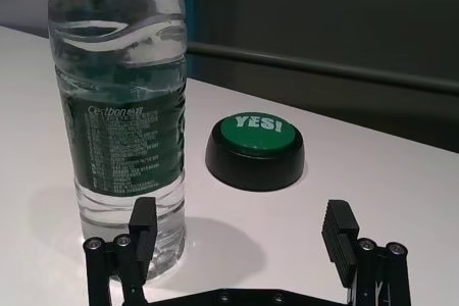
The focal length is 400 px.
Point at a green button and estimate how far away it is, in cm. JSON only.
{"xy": [258, 133], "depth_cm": 34.2}
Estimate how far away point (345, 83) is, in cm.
84.3
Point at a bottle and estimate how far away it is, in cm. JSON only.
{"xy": [117, 33], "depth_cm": 17.3}
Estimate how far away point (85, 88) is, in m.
0.185
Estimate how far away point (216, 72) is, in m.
0.978
